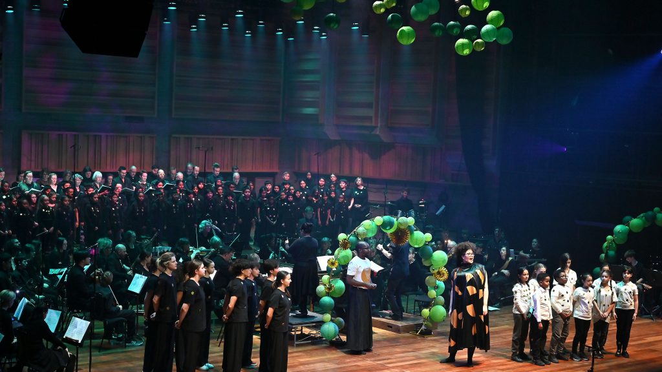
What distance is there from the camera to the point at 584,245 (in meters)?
18.7

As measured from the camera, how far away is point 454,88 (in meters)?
21.2

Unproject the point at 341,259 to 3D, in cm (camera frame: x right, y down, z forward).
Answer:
(15, 104, 1204)

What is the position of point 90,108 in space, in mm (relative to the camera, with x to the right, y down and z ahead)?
(-6049, -1962, 21469)

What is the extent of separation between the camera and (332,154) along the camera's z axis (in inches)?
944

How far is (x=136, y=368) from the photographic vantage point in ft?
34.4

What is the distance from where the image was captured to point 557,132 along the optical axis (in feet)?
62.7

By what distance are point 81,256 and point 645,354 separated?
26.7 feet

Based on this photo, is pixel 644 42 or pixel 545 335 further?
pixel 644 42

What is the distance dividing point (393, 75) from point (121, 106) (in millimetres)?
7045

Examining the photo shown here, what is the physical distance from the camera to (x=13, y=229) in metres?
15.5

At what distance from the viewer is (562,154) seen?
751 inches

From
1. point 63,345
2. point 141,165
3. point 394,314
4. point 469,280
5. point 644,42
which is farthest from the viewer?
point 141,165

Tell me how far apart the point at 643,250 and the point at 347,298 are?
7.72 metres

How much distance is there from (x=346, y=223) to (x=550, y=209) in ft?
15.1

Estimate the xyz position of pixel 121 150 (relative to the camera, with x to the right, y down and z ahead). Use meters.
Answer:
(-5.40, -0.91, 21.95)

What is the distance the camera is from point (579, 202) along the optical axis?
1880 centimetres

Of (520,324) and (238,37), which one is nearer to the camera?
(520,324)

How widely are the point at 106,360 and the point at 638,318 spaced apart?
30.5ft

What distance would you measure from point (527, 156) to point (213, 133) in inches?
340

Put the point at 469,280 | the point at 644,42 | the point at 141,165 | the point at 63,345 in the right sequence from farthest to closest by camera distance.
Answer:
the point at 141,165, the point at 644,42, the point at 469,280, the point at 63,345

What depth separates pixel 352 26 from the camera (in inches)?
851

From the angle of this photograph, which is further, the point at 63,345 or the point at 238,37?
the point at 238,37
